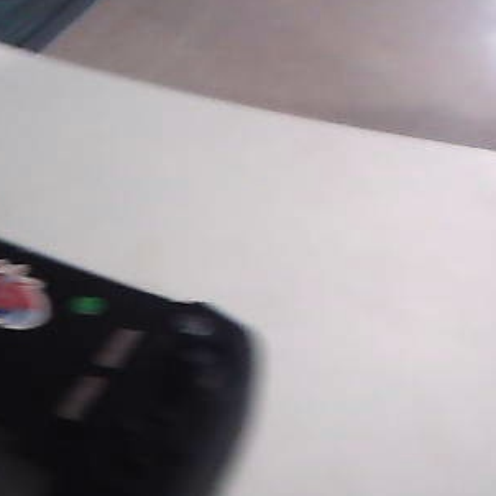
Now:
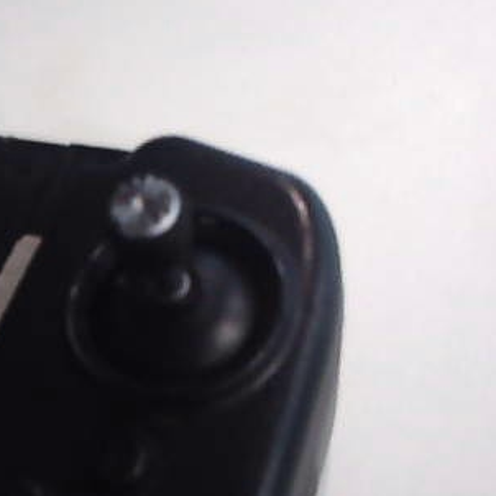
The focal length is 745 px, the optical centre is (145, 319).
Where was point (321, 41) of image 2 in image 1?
[280, 272]
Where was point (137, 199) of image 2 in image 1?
[198, 322]
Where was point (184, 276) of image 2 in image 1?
[201, 353]
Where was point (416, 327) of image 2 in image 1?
[293, 410]
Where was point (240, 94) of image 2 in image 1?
[236, 288]
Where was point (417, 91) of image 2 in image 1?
[320, 307]
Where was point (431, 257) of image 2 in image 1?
[307, 382]
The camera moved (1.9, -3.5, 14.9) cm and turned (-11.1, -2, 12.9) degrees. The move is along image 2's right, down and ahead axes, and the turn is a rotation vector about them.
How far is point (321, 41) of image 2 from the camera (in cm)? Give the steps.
Match in image 1: (280, 272)
Lens distortion: small
With the camera's turn undone = (280, 272) rotated by (11.1, 2, -12.9) degrees = (281, 90)
Shift in y = 90 - 41 = 49 px
Pixels from centre = 90 - 319 = -229 px
Depth = (focal length * move down - pixels from centre * move ahead) / shift = (745 * (-3.5) - (-229) * 14.9) / 49 = (-2607.5 - (-3412.1)) / 49 = 804.6 / 49 = 16.4 cm
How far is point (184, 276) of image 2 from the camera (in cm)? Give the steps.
Match in image 1: (201, 353)
Lens distortion: small
With the camera's turn undone = (201, 353) rotated by (11.1, 2, -12.9) degrees = (218, 192)
Shift in y = 192 - 276 = -84 px
Pixels from centre = 192 - 319 = -127 px
Depth = (focal length * move down - pixels from centre * move ahead) / shift = (745 * (-3.5) - (-127) * 14.9) / (-84) = (-2607.5 - (-1892.3)) / (-84) = -715.2 / (-84) = 8.5 cm
